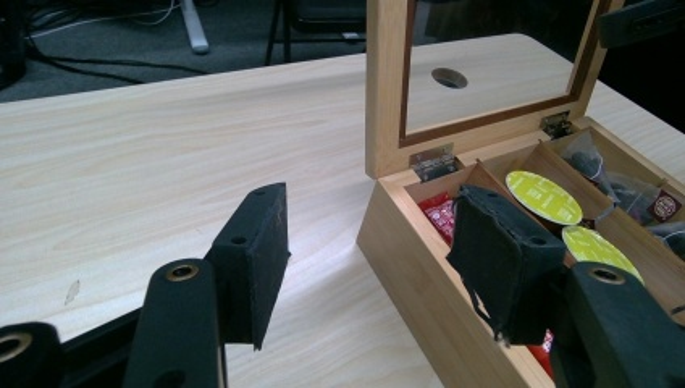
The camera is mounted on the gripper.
Q1. On which side should I place a label so it sits over the lid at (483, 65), right or left?
A1. Right.

Q2. Would a line sliding down from the top of the photo reach the hinge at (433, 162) before the lid?
A2. No.

